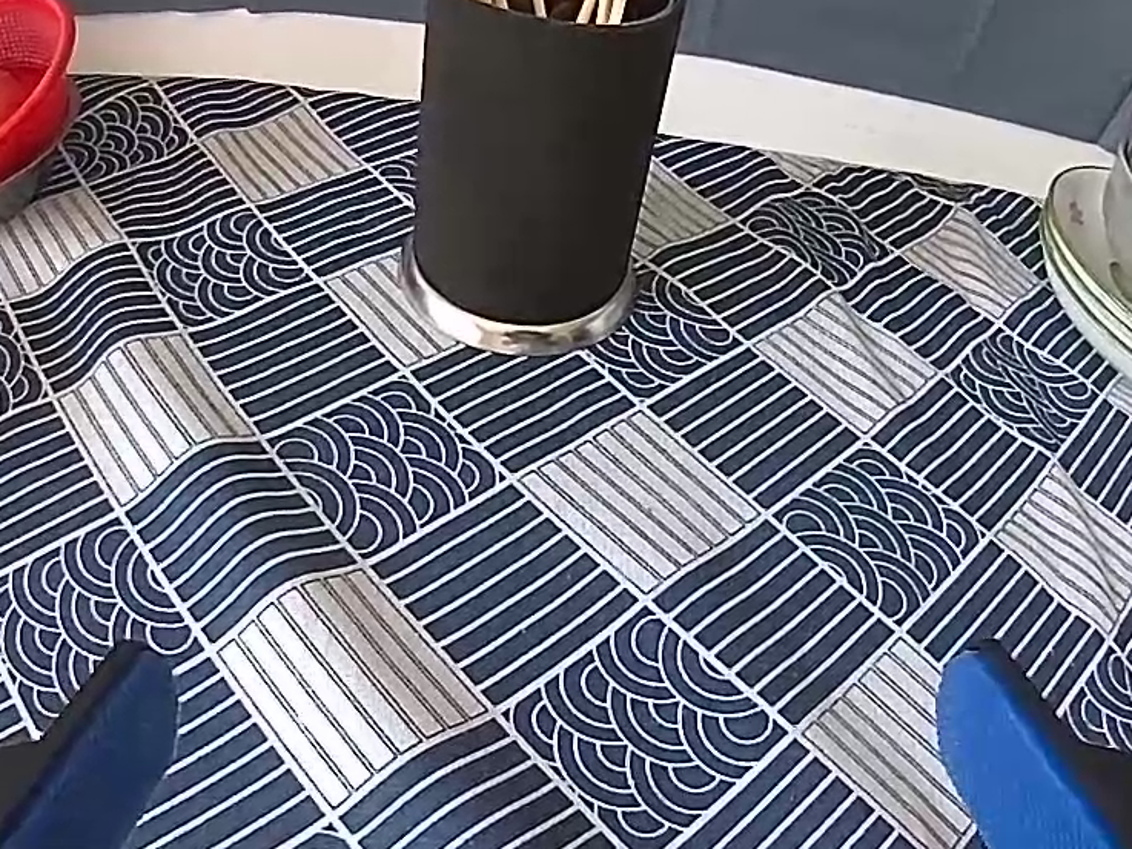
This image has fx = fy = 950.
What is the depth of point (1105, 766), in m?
0.08
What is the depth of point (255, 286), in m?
0.45
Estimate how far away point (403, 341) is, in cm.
43.9
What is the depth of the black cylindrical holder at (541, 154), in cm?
40.9
